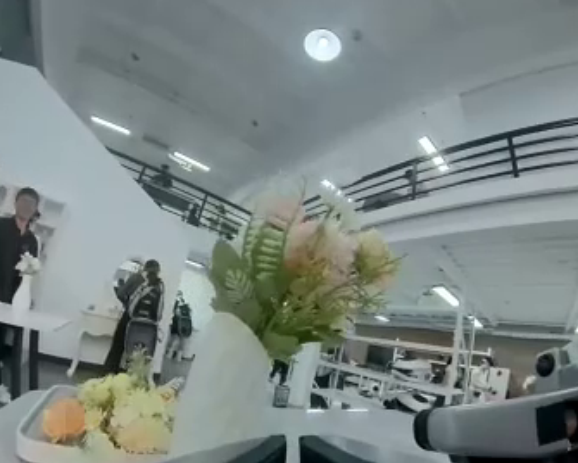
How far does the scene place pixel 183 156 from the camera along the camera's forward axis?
7.100 metres

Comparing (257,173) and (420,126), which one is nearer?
(420,126)

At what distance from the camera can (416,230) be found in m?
2.861

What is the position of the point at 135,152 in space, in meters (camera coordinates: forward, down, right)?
(7.247, -2.483, -4.394)

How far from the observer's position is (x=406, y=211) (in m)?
2.917

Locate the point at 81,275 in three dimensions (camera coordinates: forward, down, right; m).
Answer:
(2.564, 0.364, -2.401)

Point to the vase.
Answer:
(226, 384)

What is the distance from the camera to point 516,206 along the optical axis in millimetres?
2097

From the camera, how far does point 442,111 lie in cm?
442.0

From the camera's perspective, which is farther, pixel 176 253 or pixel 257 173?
pixel 257 173

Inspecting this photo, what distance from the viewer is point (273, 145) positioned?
6334 mm

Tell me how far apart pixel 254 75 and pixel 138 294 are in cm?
451.4

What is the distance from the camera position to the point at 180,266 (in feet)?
11.185

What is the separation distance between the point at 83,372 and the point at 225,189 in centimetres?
653.0

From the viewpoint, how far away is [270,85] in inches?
199.16

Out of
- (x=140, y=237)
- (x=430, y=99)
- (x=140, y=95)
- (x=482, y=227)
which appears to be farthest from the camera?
(x=140, y=95)

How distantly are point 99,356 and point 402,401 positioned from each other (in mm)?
3426

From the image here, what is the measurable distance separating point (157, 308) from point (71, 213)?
1.618 meters
